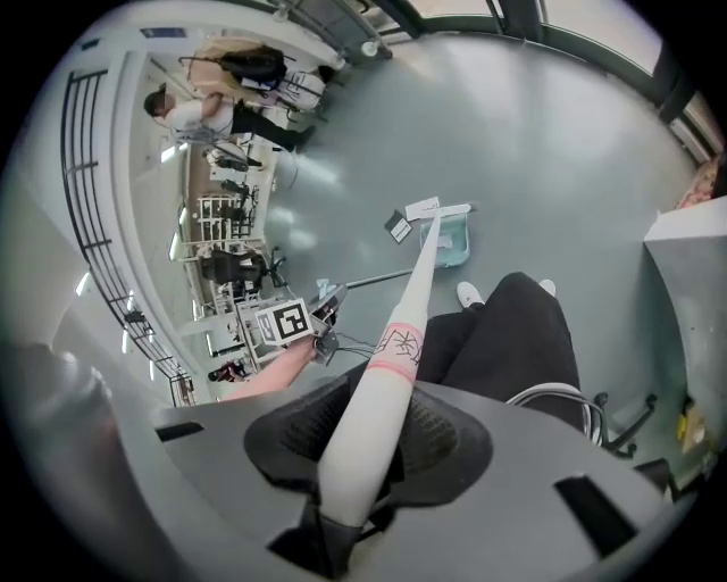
Input: Estimate, in the real 3D scene, the distance from the surface at (x=507, y=204) to the surface at (x=358, y=152). Give it in cm. Just the number.
Output: 116.8
Input: Estimate the camera's range to the surface at (x=507, y=204). Give it in cm. Just the number.
Output: 63.4
Input: What's the as-the-crow-flies distance from the surface at (x=242, y=209) to the surface at (x=219, y=214), in cm? Just the number.
Output: 70.2
Input: Looking at this photo, would you say the surface at (x=219, y=214) is nearer to the camera than the surface at (x=358, y=152)? Answer yes or no.
Output: no
Input: From the camera, how far is the surface at (x=462, y=179), in cm? Just the number.
Output: 74.5
Input: Please compare the surface at (x=521, y=232) and the surface at (x=327, y=341) and say which is nearer to the camera.
Output: surface at (x=327, y=341)
Input: What is the Euclidean distance between the surface at (x=327, y=341) and the surface at (x=521, y=232), in cm? Just the number.
Output: 93.4
